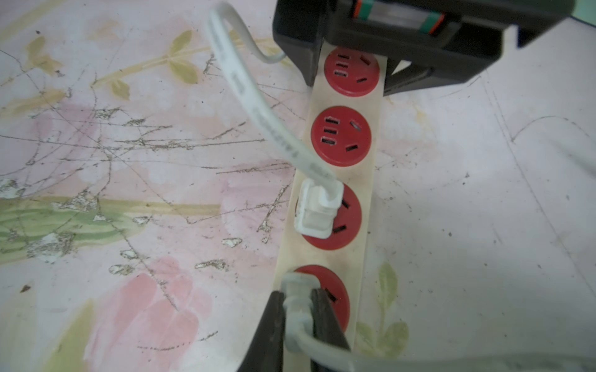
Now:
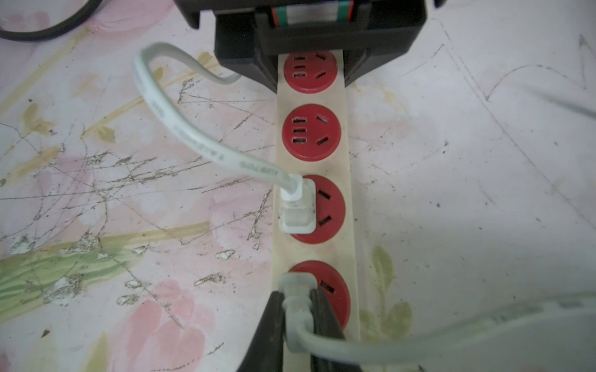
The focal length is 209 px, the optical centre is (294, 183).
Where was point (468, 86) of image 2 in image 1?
[496, 124]
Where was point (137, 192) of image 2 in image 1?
[146, 158]
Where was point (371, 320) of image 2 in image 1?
[369, 334]
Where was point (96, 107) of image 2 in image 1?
[113, 57]
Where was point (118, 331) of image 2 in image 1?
[106, 300]
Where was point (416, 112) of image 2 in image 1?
[443, 138]
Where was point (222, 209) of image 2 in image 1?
[235, 195]
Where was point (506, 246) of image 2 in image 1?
[506, 286]
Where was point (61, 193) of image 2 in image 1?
[62, 142]
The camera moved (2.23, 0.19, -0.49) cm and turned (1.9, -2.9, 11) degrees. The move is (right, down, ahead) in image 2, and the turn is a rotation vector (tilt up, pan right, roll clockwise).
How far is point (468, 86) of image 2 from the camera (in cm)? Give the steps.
Same point in image 1: (496, 124)
Lens distortion: small, but non-square pixels can throw off triangulation
Estimated depth ≈ 17.1 cm
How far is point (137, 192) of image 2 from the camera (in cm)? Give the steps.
Same point in image 1: (146, 158)
Lens distortion: small
Corrected for the turn = (146, 158) rotated by (-1.9, 2.9, -11) degrees = (160, 192)
Parallax in x = 160 - 137 = 23 px
Pixels from centre = 160 - 294 = -134 px
Depth = (focal length * move right - pixels from centre * move ahead) / parallax = (209 * 2.23 - (-134) * (-0.49)) / 23 = (466.07 - 65.66) / 23 = 400.41 / 23 = 17.4 cm
